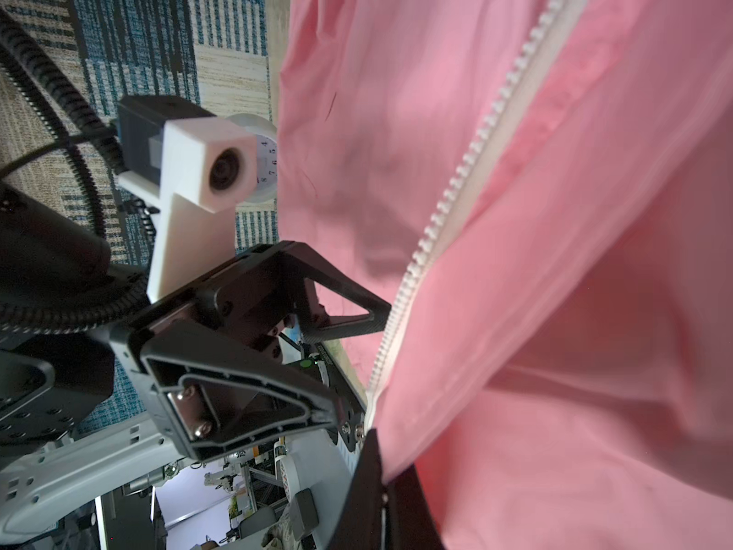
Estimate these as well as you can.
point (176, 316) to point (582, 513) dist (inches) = 7.5
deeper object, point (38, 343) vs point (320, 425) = point (38, 343)
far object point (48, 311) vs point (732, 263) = point (48, 311)
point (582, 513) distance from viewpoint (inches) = 4.7
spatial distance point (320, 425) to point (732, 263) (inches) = 5.7
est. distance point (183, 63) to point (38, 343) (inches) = 20.0
